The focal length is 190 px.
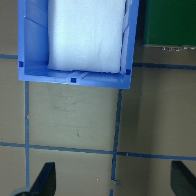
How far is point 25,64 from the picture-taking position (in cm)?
33.7

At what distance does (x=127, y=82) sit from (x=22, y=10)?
0.705 feet

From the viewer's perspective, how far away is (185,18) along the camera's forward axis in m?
0.371

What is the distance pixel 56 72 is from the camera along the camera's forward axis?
16.06 inches

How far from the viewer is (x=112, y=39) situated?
1.379 feet

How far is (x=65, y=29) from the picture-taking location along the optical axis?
420 millimetres

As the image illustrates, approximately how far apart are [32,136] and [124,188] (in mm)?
294

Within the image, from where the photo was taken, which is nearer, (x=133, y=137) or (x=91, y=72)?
(x=91, y=72)

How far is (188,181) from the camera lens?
0.386ft

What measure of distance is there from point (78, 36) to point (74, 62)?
0.056m

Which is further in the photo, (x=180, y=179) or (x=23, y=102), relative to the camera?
(x=23, y=102)

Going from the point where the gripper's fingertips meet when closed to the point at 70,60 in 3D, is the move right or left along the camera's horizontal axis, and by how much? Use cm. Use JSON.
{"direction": "left", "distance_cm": 7.4}

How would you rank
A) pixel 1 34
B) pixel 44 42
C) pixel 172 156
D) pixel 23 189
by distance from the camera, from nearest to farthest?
pixel 44 42, pixel 1 34, pixel 172 156, pixel 23 189

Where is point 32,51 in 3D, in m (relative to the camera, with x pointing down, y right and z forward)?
(-0.089, -0.126, 0.363)

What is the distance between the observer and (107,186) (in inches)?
20.95

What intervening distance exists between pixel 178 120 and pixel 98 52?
265 millimetres

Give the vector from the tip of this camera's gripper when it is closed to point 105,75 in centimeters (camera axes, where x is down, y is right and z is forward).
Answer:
(-10.8, 0.5, 26.0)

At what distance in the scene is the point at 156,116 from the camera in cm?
48.7

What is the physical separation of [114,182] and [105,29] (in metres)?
0.403

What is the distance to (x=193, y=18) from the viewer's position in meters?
0.370

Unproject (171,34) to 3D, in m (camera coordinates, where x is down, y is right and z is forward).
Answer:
(-0.125, 0.145, 0.377)

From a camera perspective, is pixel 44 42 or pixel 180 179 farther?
pixel 44 42

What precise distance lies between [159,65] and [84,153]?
299 millimetres

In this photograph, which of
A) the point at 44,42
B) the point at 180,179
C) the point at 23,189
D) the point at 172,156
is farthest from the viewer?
the point at 23,189

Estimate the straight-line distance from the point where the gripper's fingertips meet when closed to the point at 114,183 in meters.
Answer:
0.412

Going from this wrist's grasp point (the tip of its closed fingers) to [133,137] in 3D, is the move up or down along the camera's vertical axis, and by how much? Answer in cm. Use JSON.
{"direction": "down", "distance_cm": 4.7}

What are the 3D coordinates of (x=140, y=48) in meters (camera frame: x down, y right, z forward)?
(-0.120, 0.102, 0.455)
